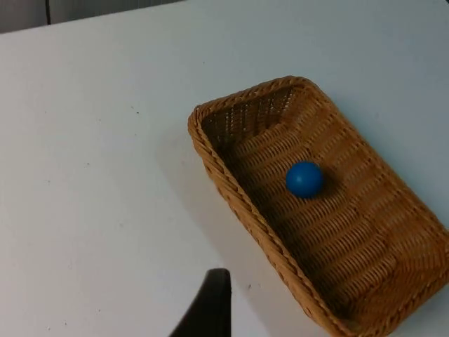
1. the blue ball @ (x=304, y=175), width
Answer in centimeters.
Somewhere near 4.2 cm.
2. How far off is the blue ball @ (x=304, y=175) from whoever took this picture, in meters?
Maybe 0.499 m.
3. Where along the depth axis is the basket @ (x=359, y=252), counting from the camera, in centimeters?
The basket @ (x=359, y=252) sits about 50.8 cm away.
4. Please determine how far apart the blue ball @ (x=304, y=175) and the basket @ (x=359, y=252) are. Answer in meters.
That's roughly 0.112 m.
